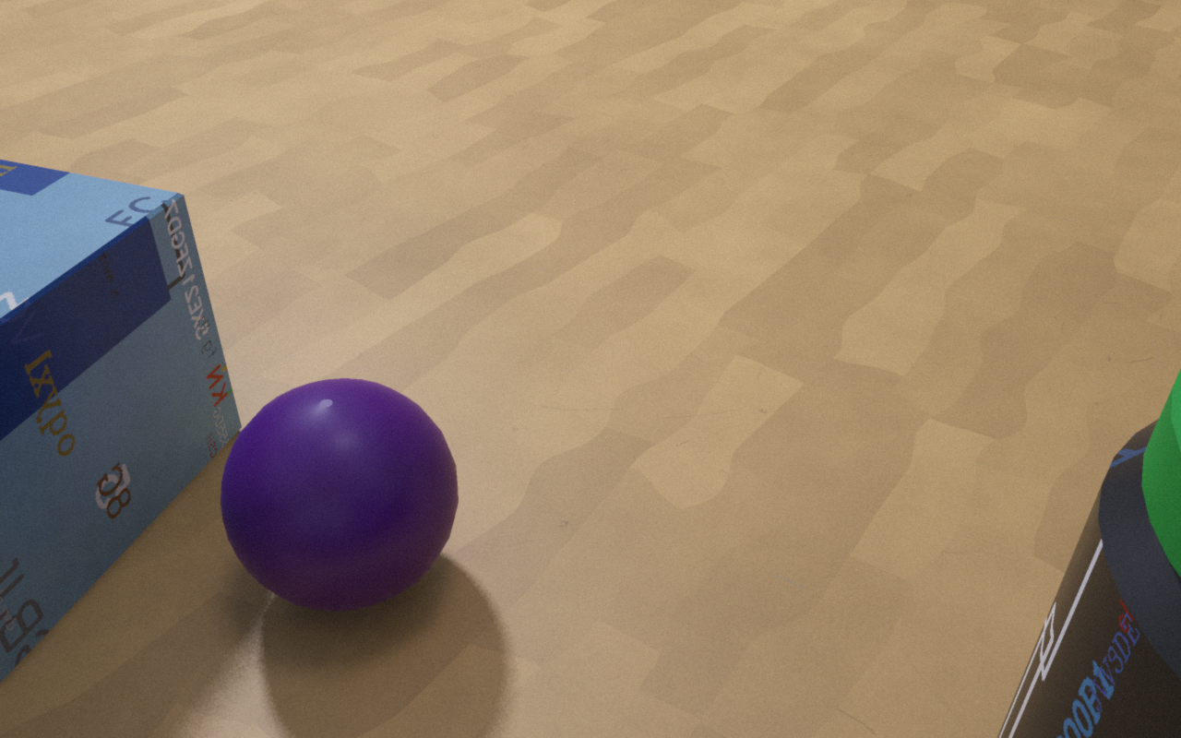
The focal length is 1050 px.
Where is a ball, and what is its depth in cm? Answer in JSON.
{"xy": [339, 494], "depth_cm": 19.8}
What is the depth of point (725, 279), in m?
0.337
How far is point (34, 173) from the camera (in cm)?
24.0
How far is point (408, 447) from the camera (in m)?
0.207
